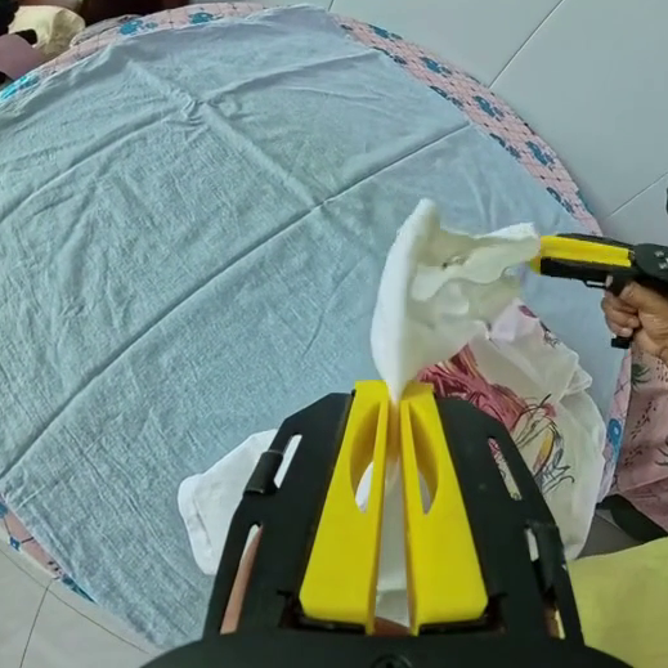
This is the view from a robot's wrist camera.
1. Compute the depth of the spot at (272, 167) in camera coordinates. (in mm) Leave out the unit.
616
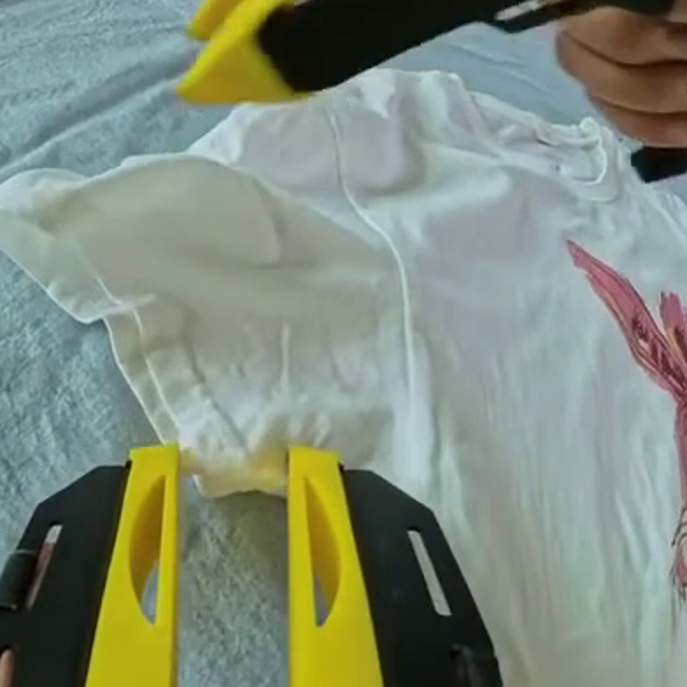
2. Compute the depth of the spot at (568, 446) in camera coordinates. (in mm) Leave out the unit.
321
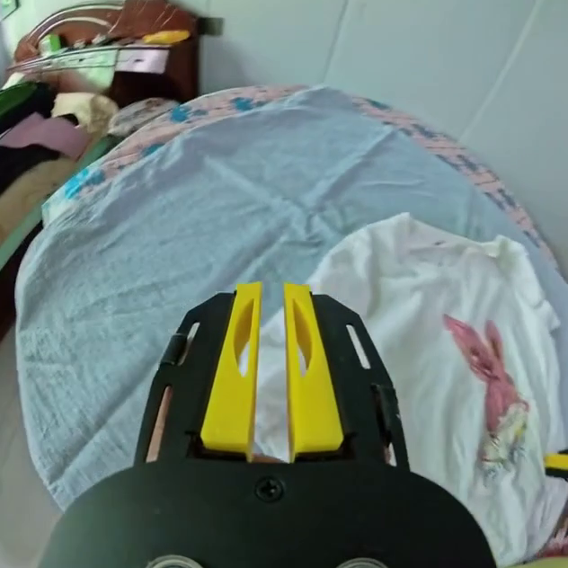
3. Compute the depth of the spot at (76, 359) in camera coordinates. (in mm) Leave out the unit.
279
